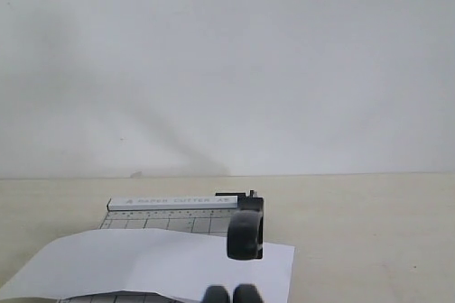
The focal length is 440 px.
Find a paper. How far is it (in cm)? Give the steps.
Position in the image: (174, 265)
Edge pixels: (28, 262), (291, 272)
Size in the image = sqrt((291 - 28)**2 + (272 - 262)**2) = 263 px
Actual size ~ 27.9 cm
Distance = focal length * actual size / size in the image = 440 * 27.9 / 263 = 46.7 cm
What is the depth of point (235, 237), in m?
0.253
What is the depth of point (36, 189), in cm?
70.9
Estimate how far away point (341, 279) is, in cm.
49.0
